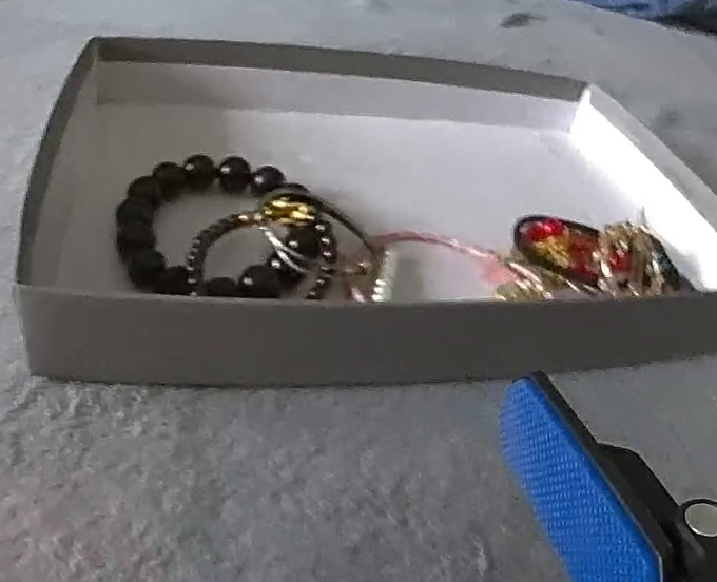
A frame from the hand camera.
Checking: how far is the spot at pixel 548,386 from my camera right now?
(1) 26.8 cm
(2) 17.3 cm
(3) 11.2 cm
3
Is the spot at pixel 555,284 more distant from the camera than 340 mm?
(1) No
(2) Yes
1
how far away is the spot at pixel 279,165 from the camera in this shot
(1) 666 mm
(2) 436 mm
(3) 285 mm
3
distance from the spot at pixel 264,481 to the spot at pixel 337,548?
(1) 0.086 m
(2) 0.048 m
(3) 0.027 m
3
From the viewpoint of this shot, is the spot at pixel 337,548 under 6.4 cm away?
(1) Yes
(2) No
2
